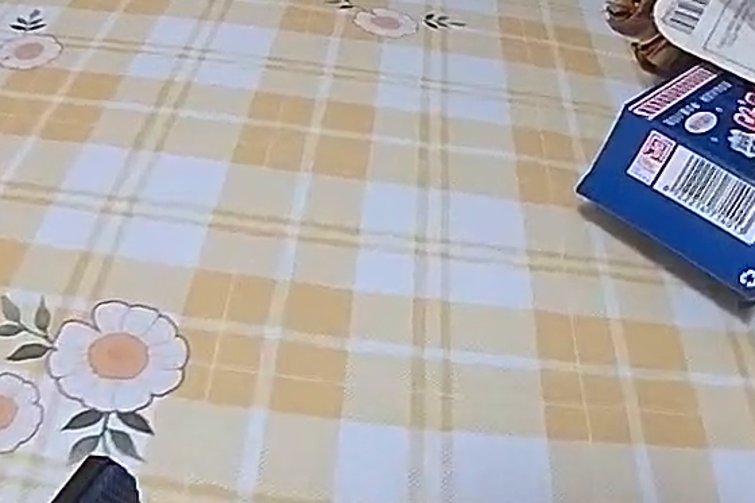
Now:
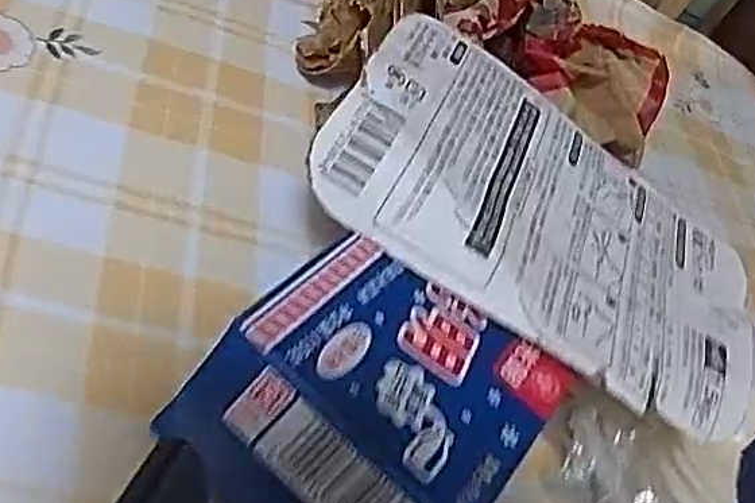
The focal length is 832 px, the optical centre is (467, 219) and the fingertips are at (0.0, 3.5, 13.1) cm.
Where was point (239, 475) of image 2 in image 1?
[646, 207]
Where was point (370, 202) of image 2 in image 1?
[700, 36]
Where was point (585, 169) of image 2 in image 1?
out of view
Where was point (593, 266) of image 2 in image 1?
out of view
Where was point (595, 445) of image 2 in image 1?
out of view
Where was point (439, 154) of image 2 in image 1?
[741, 12]
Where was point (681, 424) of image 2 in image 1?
out of view
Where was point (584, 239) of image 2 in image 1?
out of view
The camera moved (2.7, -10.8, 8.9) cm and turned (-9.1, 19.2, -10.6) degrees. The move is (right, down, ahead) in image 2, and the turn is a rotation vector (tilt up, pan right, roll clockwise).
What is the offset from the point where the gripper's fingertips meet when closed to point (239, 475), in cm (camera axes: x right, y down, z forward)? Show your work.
In image 1: (646, 207)
Lens distortion: large, but it mostly cancels out here
Without the rotation = (646, 207) rotated by (9.1, -19.2, 10.6) degrees = (377, 82)
Disparity in y = 82 - 475 = -393 px
Pixels from centre = 82 - 219 = -137 px
Depth = (focal length · move down - pixels from centre · move ahead) / disparity = (832 · (-10.8) - (-137) · 8.9) / (-393) = (-8985.6 - (-1219.3)) / (-393) = -7766.3 / (-393) = 19.8 cm
Right of the camera ≈ -5.8 cm
Down from the camera ≈ 6.5 cm
From the fingertips = (right, down, depth) - fingertips = (-5.8, 6.5, 19.8) - (0.0, 3.5, 13.1) = (-5.8, 3.0, 6.7) cm
Between the fingers? no
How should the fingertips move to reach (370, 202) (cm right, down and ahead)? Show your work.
In image 1: (700, 36)
Lens distortion: small
Without the rotation = (700, 36) rotated by (9.1, -19.2, 10.6) degrees = (462, -77)
Disparity in y = -77 - 202 = -279 px
Pixels from centre = -77 - 219 = -296 px
Depth = (focal length · move down - pixels from centre · move ahead) / disparity = (832 · (-10.8) - (-296) · 8.9) / (-279) = (-8985.6 - (-2634.4)) / (-279) = -6351.2 / (-279) = 22.8 cm
Right of the camera = (x - centre x) · depth / focal length = (370 - 467) · 22.8 / 832 = -2.7 cm
Down from the camera = (y - centre y) · depth / focal length = (202 - 219) · 22.8 / 832 = -0.5 cm
From the fingertips = (right, down, depth) - fingertips = (-2.7, -0.5, 22.8) - (0.0, 3.5, 13.1) = (-2.7, -4.0, 9.7) cm
Between the fingers? no
